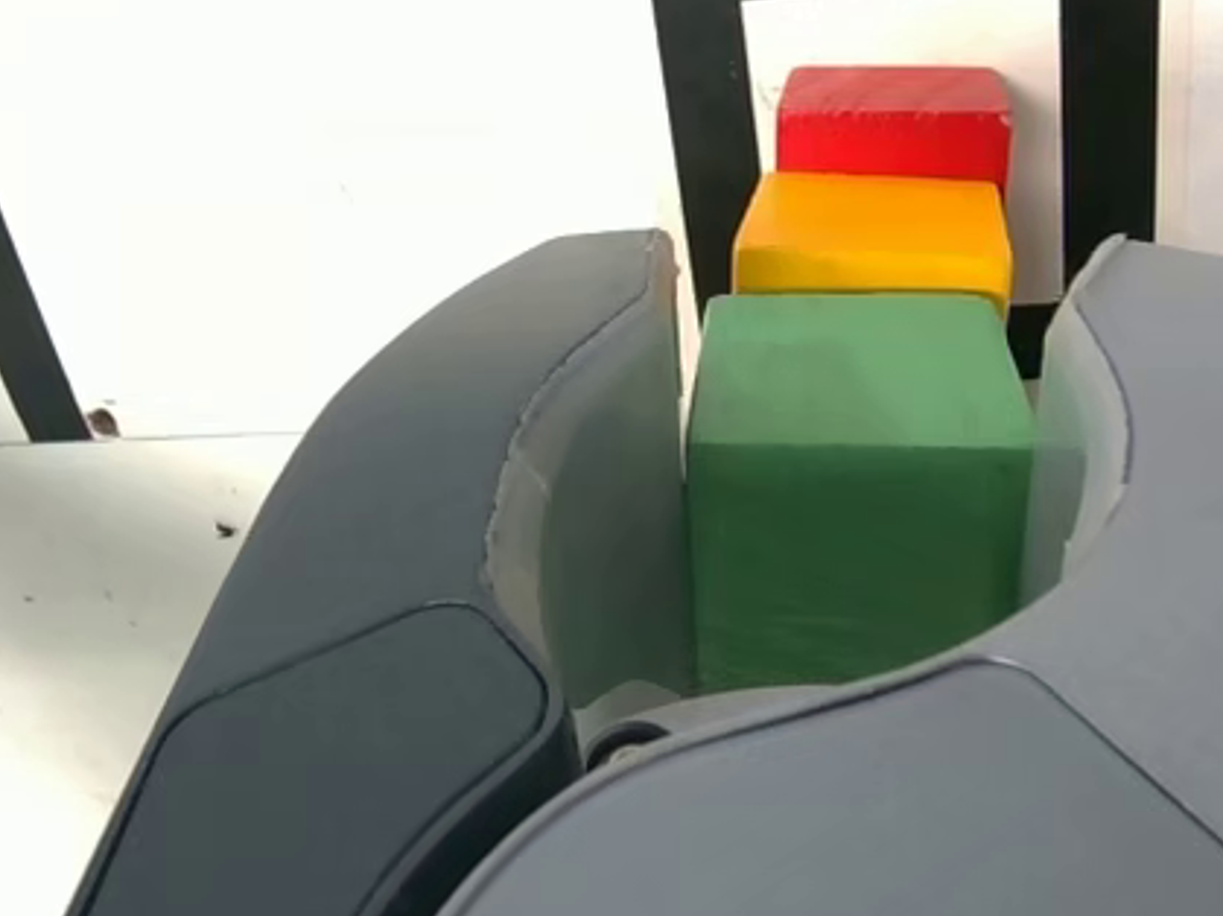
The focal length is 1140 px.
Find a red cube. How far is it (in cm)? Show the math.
Position in the image: (917, 123)
Edge pixels: (779, 108), (1012, 133)
Apparent span = √((1012 - 779)² + (133 - 108)²) = 234 px
Real span ≈ 3.9 cm
Distance = focal length × real span / apparent span = 1140 × 3.9 / 234 = 19.0 cm
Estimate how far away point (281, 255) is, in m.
0.27
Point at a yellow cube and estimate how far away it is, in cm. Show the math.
Position in the image: (827, 234)
Edge pixels: (744, 229), (1009, 247)
Apparent span = √((1009 - 744)² + (247 - 229)²) = 266 px
Real span ≈ 4.0 cm
Distance = focal length × real span / apparent span = 1140 × 4.0 / 266 = 17.1 cm
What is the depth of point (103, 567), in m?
0.32
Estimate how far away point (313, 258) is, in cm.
26.9
